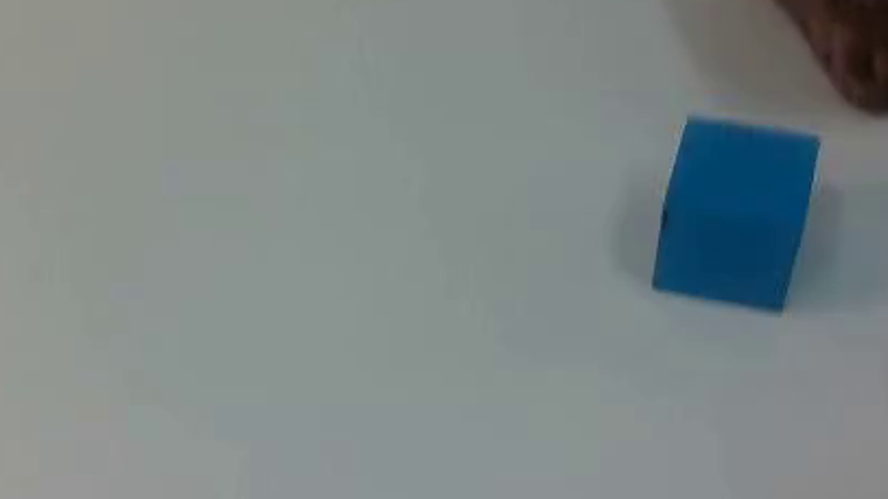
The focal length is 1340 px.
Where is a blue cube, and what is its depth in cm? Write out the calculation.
Pixel: (744, 178)
Opposite edges: (719, 298), (751, 126)
Apparent size = sqrt((751 - 719)**2 + (298 - 126)**2) = 175 px
Real size ~ 6.7 cm
Distance from the camera = focal length * real size / apparent size = 1340 * 6.7 / 175 = 51.3 cm
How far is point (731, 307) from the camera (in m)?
0.523
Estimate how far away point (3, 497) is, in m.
0.493
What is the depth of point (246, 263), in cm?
56.3
